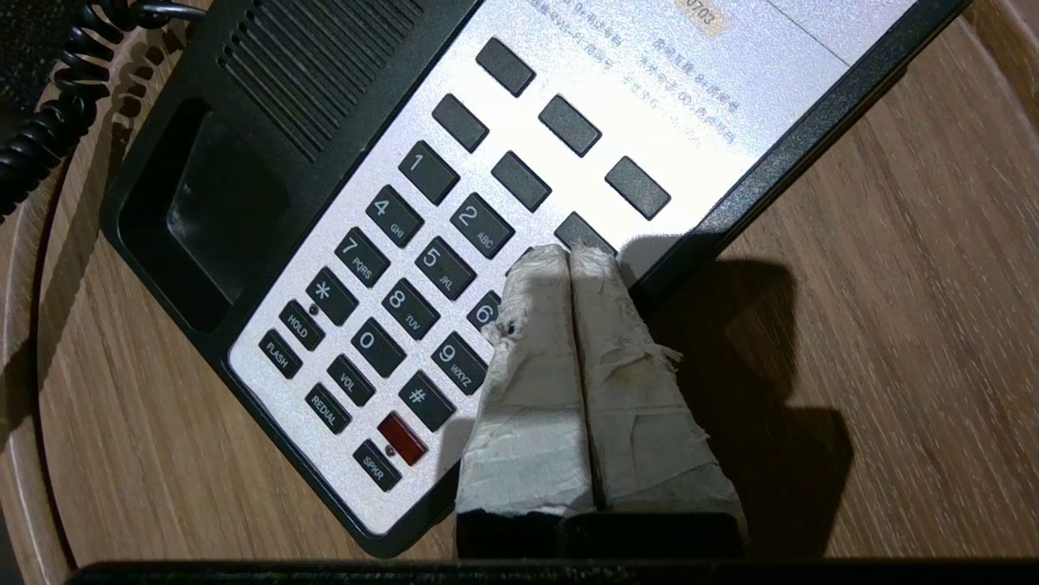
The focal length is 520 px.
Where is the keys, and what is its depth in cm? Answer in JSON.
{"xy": [425, 263], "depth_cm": 14.1}
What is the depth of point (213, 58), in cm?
15.4
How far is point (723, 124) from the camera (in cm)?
11.8
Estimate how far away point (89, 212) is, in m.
0.221
